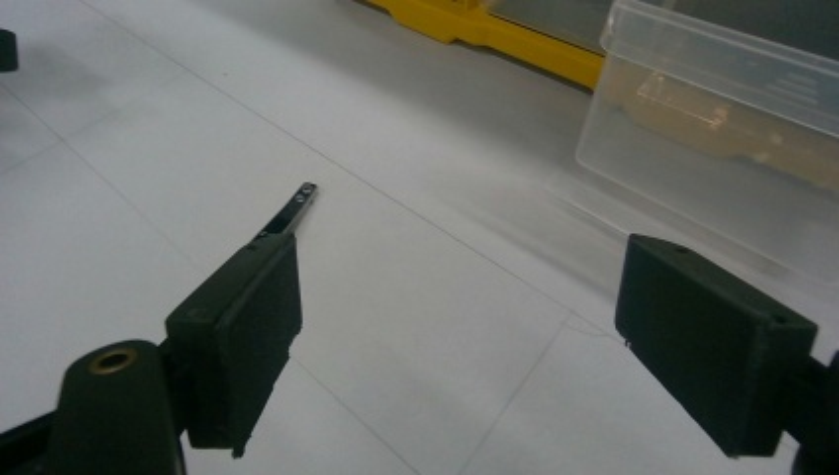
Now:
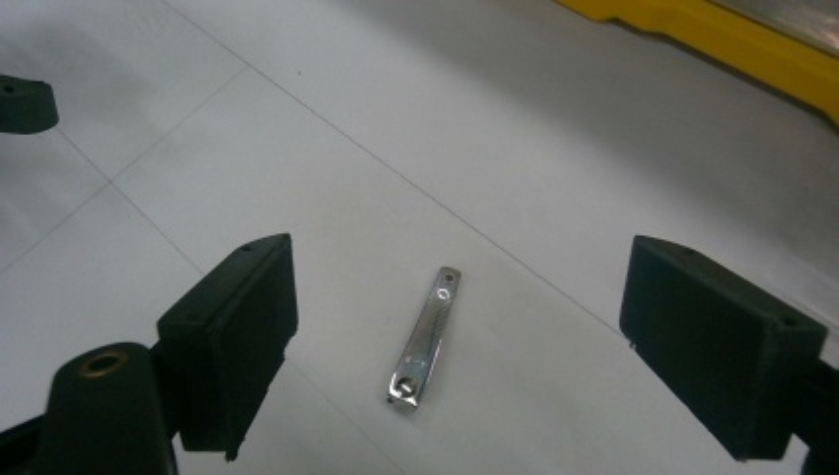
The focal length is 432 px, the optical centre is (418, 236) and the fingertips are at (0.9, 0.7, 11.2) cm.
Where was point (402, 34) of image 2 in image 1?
[307, 52]
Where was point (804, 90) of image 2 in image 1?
[572, 72]
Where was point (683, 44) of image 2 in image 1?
[500, 52]
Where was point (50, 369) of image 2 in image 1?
out of view
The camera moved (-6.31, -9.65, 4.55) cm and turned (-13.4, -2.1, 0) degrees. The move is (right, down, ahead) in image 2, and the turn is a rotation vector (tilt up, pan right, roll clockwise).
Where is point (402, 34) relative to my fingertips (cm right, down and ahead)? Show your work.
In image 1: (307, 52)
Lens distortion: small
With the camera's turn undone = (307, 52) rotated by (13.4, 2.1, 0) degrees = (309, -81)
Parallax in y = -81 - 34 = -115 px
Pixels from centre = -81 - 236 = -317 px
Depth = (focal length · move down - pixels from centre · move ahead) / parallax = (432 · (-9.65) - (-317) · 4.55) / (-115) = (-4168.8 - (-1442.35)) / (-115) = -2726.45 / (-115) = 23.7 cm
Right of the camera = (x - centre x) · depth / focal length = (402 - 418) · 23.7 / 432 = -0.9 cm
Down from the camera = (y - centre y) · depth / focal length = (34 - 236) · 23.7 / 432 = -11.1 cm
Offset = (right, down, depth) - fingertips = (-0.9, -11.1, 23.7) - (0.9, 0.7, 11.2) = (-1.8, -11.8, 12.5) cm
Between the fingers? no
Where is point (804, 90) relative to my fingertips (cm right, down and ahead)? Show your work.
In image 1: (572, 72)
Lens distortion: small
With the camera's turn undone = (572, 72) rotated by (13.4, 2.1, 0) degrees = (612, -61)
Parallax in x = 612 - 804 = -192 px
Pixels from centre = 612 - 418 = 194 px
Depth = (focal length · move right - pixels from centre · move ahead) / parallax = (432 · (-6.31) - 194 · 4.55) / (-192) = (-2725.92 - 882.7) / (-192) = -3608.62 / (-192) = 18.8 cm
Right of the camera ≈ 17.0 cm
Down from the camera ≈ -6.5 cm
Offset = (right, down, depth) - fingertips = (17.0, -6.5, 18.8) - (0.9, 0.7, 11.2) = (16.1, -7.2, 7.6) cm
Between the fingers? no
